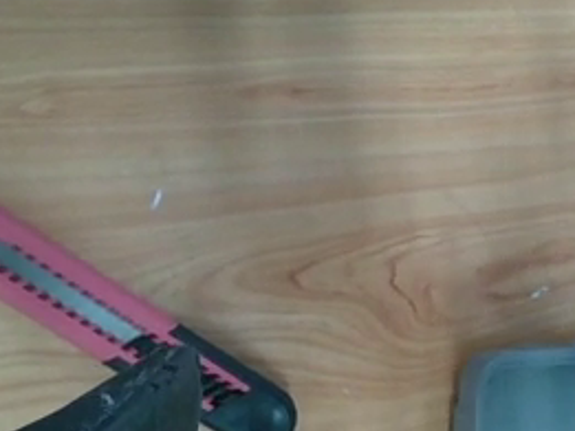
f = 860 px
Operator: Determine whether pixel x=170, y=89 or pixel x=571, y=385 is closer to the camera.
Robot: pixel x=170, y=89
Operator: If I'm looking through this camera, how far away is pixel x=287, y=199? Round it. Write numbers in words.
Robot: thirty-two centimetres
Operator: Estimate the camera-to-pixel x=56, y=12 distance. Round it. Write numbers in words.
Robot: twenty-nine centimetres
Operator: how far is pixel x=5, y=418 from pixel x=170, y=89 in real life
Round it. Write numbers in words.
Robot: twelve centimetres
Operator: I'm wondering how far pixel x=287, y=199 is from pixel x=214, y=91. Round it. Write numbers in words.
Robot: five centimetres
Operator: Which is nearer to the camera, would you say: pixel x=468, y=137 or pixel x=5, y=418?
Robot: pixel x=5, y=418
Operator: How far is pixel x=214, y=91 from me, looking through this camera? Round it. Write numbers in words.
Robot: thirty-one centimetres
